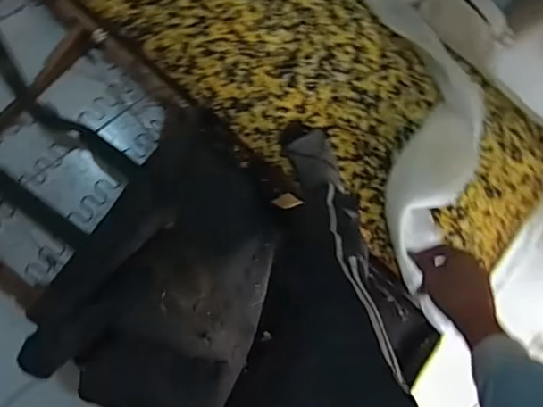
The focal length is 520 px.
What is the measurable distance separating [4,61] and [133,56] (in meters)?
0.298

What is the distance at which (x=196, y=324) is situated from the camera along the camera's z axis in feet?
3.343

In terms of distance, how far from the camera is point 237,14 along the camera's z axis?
1.204 m

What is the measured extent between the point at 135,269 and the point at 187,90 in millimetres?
466

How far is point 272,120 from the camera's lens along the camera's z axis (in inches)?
49.18

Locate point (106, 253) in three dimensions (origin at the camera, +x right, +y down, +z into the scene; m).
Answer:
(-0.320, 0.090, 0.997)

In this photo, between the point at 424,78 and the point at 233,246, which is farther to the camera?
the point at 424,78

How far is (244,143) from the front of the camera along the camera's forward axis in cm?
124.5

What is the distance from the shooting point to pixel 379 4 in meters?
1.309

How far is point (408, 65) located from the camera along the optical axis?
51.06 inches

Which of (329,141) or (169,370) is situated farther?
(329,141)

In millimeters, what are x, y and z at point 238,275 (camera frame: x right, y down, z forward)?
(-71, 139, 1090)

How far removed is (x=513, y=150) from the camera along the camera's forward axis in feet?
4.488

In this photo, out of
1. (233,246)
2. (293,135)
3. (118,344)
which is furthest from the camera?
(293,135)

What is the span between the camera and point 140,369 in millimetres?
1020

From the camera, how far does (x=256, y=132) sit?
124.4 centimetres

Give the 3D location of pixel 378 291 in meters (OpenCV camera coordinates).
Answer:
(0.255, 0.204, 1.340)

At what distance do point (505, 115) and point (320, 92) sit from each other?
1.601 feet

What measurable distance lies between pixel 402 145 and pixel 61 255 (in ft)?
2.745

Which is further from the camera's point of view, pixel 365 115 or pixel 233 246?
pixel 365 115

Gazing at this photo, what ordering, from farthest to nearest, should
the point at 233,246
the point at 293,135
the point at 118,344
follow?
the point at 293,135 → the point at 233,246 → the point at 118,344

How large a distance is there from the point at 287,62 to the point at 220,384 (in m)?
0.734

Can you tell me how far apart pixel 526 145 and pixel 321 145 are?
54.0 cm
